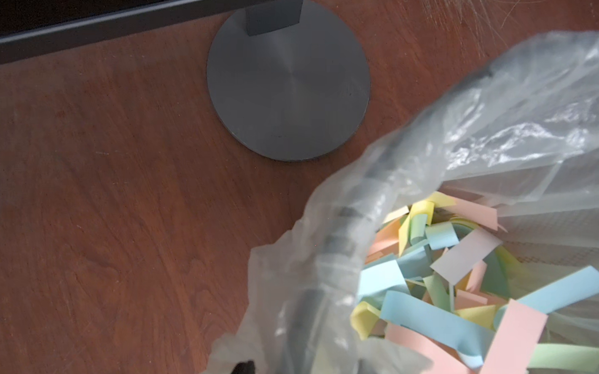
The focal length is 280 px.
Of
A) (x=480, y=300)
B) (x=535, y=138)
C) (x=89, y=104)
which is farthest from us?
(x=89, y=104)

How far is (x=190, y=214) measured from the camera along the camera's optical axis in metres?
0.311

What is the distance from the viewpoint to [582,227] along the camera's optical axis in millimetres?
154

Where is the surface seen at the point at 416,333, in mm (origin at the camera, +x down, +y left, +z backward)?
(79, -67, -156)

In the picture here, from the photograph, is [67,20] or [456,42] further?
[456,42]

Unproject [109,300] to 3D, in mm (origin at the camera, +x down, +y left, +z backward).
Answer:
(109, 193, -287)

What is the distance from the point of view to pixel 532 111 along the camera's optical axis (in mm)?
97

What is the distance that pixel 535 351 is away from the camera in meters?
0.163

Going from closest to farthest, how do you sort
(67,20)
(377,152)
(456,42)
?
(377,152) → (67,20) → (456,42)

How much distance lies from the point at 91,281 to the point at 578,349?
0.400 metres

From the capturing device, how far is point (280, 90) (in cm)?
34.0

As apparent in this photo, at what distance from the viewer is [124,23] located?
14.8cm

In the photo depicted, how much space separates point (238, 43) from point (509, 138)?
313 mm

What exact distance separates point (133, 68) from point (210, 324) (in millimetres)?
279

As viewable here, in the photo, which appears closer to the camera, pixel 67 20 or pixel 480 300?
pixel 67 20

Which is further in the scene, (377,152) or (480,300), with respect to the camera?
(480,300)

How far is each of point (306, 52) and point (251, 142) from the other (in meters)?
0.124

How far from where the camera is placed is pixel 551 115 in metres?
0.101

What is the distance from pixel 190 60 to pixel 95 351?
306mm

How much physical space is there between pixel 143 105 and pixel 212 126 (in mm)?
76

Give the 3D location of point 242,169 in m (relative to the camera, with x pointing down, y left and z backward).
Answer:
(-0.017, 0.064, -0.326)

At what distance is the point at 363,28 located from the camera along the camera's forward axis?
37.6 centimetres

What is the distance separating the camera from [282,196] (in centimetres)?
32.6
